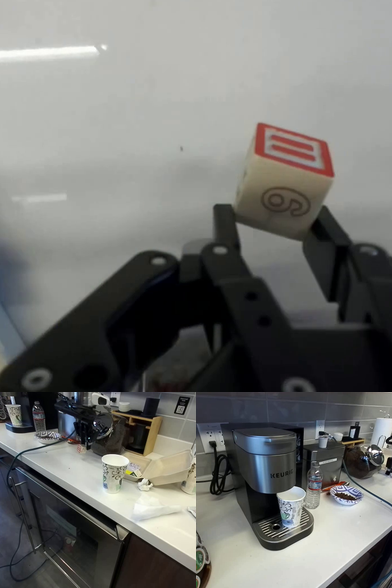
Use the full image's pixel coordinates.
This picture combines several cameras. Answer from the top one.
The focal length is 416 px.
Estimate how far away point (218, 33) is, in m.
0.20
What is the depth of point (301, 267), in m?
0.26
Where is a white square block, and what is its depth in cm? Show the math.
Position in the image: (285, 182)
Endpoints: (270, 232), (300, 133)
Span in the image = √((300 − 270)² + (232 − 133)²) = 103 px
Physical span ≈ 3.9 cm
Depth = focal length × physical span / span in the image = 416 × 3.9 / 103 = 15.8 cm
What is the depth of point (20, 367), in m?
0.08
